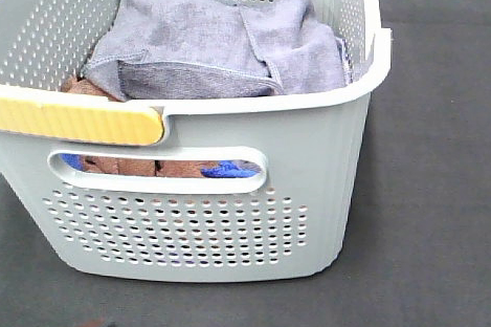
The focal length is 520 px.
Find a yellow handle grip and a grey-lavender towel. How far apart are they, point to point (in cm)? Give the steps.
Yellow handle grip: pixel (73, 117), depth ≈ 25.9 cm
Grey-lavender towel: pixel (210, 43), depth ≈ 51.4 cm
Offset across the image ≈ 12.2 cm
Depth offset = 51.4 - 25.9 = 25.5 cm
Total distance = √(offset across the image² + depth offset²) = √(12.2² + 25.5²) = 28.3 cm
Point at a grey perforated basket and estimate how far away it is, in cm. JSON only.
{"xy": [199, 213], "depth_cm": 33.2}
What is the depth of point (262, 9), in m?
0.550
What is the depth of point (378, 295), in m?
0.415
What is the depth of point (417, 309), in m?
0.408
